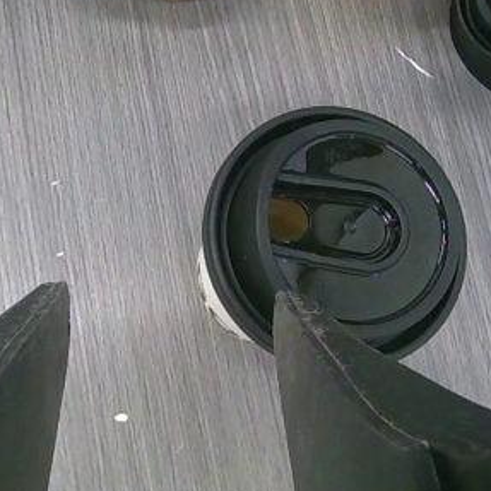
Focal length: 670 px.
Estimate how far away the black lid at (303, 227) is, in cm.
21.4
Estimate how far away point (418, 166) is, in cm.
21.7
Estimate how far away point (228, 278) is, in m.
0.211
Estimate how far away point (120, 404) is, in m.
0.306
